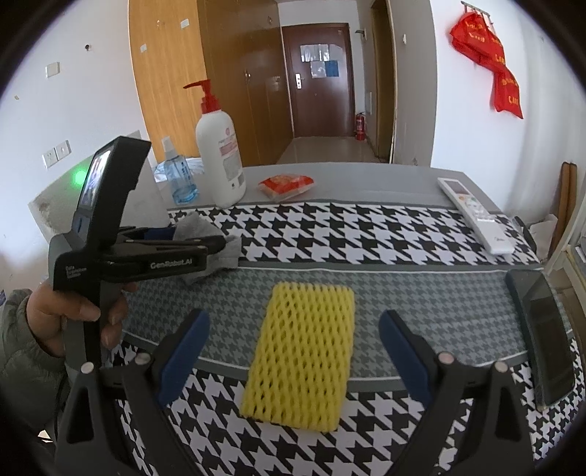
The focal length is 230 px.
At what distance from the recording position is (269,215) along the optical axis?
301 millimetres

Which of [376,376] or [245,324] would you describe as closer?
[376,376]

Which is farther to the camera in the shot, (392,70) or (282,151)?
(282,151)

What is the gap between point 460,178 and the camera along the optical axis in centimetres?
35.5

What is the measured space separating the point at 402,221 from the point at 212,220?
0.860ft

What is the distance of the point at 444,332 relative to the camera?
0.146 metres

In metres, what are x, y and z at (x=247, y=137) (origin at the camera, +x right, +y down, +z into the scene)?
(-0.383, -0.916, 1.661)

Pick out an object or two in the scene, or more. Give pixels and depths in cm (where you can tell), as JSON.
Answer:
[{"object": "yellow foam net sleeve", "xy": [304, 352]}, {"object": "remote", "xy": [476, 216], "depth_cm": 22.4}, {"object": "phone", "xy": [546, 341]}]

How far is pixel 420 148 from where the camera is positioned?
1.145 m

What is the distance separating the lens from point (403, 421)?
10.3 centimetres

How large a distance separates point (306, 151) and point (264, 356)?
10.052ft

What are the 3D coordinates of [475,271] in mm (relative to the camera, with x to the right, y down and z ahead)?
(199, 25, 185)

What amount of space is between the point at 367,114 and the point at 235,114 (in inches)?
87.34

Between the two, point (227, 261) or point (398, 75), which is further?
point (398, 75)

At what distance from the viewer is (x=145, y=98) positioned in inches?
40.86

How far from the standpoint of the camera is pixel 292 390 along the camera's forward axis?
0.410 feet

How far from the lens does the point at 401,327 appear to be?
0.088 meters

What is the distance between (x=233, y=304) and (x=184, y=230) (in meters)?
0.123
